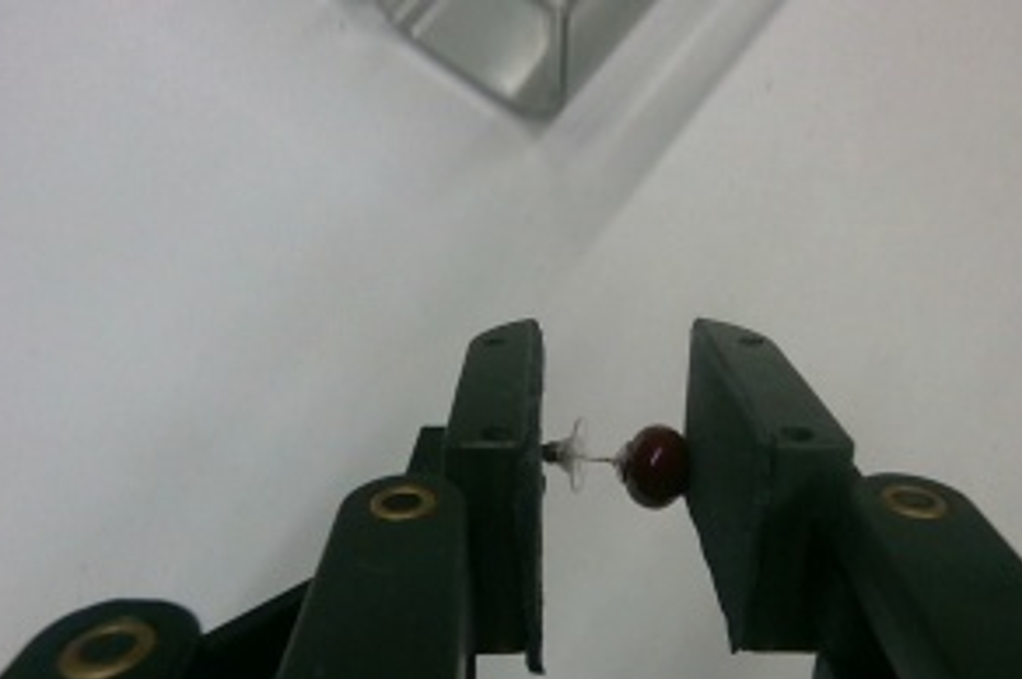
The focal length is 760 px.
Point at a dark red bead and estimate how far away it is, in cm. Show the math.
Location: (652, 456)
Edges: (630, 494), (685, 439)
Size in pixels = √((685 − 630)² + (494 − 439)²) = 78 px
Physical size ≈ 1.1 cm
Distance from the camera = focal length × physical size ÷ size in pixels = 760 × 1.1 ÷ 78 = 10.7 cm
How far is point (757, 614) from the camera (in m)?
0.086
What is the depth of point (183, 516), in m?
0.170
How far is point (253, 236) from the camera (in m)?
0.183
